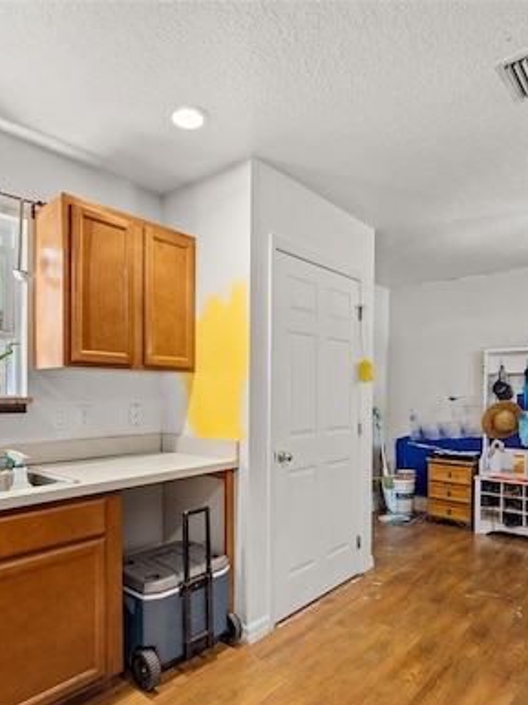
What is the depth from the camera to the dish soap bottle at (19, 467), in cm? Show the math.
Edge pixels: (16, 450), (20, 490)
Actual size across the view: about 17.2 cm
Size in pixels = sqrt((20 - 16)^2 + (490 - 450)^2) = 40 px
Focal length: about 480 px
Distance from the camera = focal length * actual size / size in pixels = 480 * 17.2 / 40 = 206.4 cm
